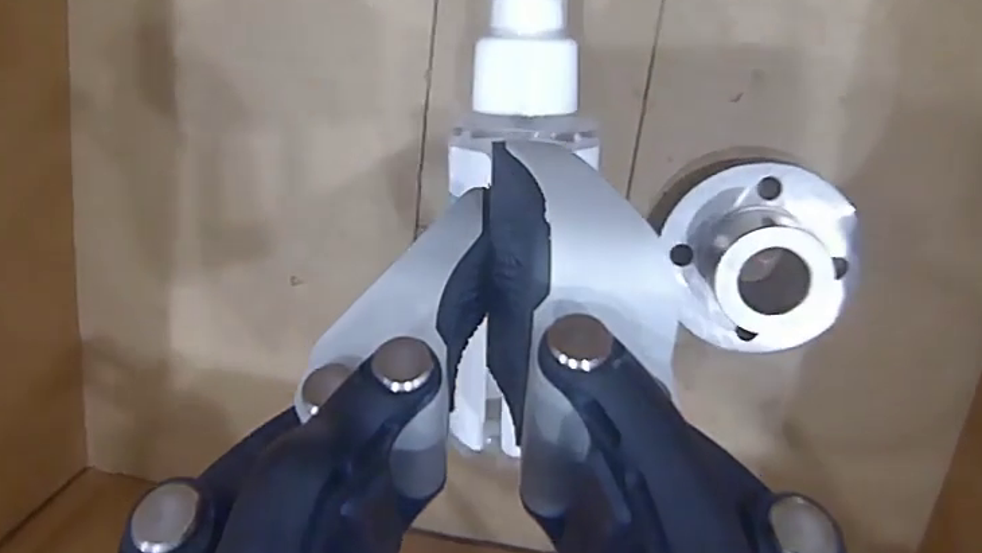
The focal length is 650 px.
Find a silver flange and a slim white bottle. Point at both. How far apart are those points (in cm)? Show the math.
Silver flange: at (759, 240), depth ≈ 16.2 cm
Slim white bottle: at (526, 57), depth ≈ 15.0 cm
Gap in the image plane ≈ 7.4 cm
Depth gap = 16.2 − 15.0 = 1.2 cm
Total distance = √(gap in the image plane² + depth gap²) = √(7.4² + 1.2²) = 7.5 cm
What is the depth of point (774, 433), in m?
0.199
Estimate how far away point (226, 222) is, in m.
0.203
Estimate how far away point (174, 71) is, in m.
0.193
